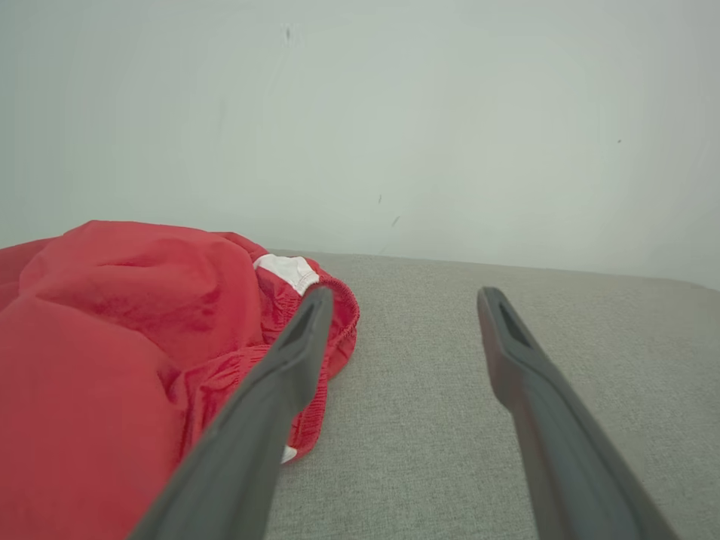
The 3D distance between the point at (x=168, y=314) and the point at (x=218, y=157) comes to 329mm.
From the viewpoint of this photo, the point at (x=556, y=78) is 510mm away.
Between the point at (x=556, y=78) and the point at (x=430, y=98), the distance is 197mm.
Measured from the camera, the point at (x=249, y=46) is 456mm away.
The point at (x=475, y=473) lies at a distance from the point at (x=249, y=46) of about 510mm.
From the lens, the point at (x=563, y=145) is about 569mm away.
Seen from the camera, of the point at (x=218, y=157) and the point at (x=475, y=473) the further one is the point at (x=218, y=157).
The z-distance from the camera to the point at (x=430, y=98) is 512mm.
